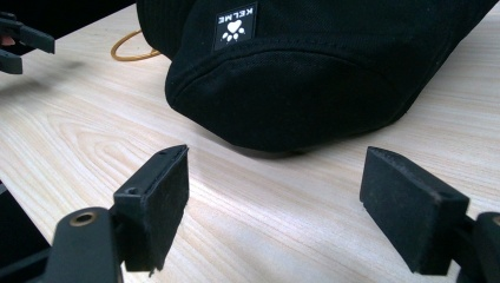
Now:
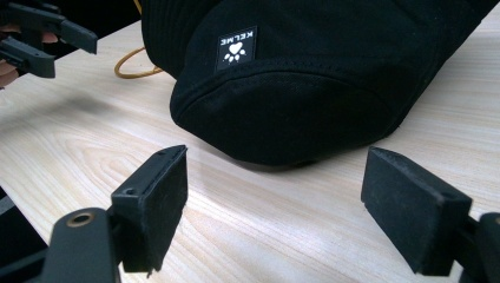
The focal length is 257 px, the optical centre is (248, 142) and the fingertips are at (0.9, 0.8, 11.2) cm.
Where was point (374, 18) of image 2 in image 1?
out of view
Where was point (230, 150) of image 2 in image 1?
[228, 135]
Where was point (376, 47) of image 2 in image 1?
[387, 25]
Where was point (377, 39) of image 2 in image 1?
[388, 16]
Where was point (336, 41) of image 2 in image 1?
[343, 18]
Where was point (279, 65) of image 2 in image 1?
[280, 44]
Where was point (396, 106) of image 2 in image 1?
[405, 90]
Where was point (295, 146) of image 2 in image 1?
[296, 132]
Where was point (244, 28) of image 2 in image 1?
[244, 5]
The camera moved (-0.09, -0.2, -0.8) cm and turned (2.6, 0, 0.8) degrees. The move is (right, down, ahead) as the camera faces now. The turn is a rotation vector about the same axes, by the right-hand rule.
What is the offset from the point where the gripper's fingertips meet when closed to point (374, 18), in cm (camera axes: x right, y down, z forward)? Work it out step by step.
Same point in image 1: out of view, so can't triangulate
Estimated depth: about 13.6 cm
Right of the camera = (x - centre x) * depth / focal length = (374 - 248) * 13.6 / 257 = 6.7 cm
Down from the camera = (y - centre y) * depth / focal length = (18 - 142) * 13.6 / 257 = -6.6 cm
Offset = (right, down, depth) - fingertips = (6.7, -6.6, 13.6) - (0.9, 0.8, 11.2) = (5.8, -7.4, 2.4) cm
Between the fingers? no
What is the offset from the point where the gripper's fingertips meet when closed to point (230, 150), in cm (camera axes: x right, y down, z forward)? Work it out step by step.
Same point in image 1: (228, 135)
Lens distortion: small
Without the rotation = (228, 135) rotated by (-2.6, 0, -0.8) degrees = (228, 147)
Parallax in y = 147 - 150 = -3 px, too small to triangulate
Estimated depth: about 17.0 cm
Right of the camera = (x - centre x) * depth / focal length = (230 - 248) * 17.0 / 257 = -1.2 cm
Down from the camera = (y - centre y) * depth / focal length = (150 - 142) * 17.0 / 257 = 0.5 cm
Offset = (right, down, depth) - fingertips = (-1.2, 0.5, 17.0) - (0.9, 0.8, 11.2) = (-2.1, -0.3, 5.8) cm
Between the fingers? no
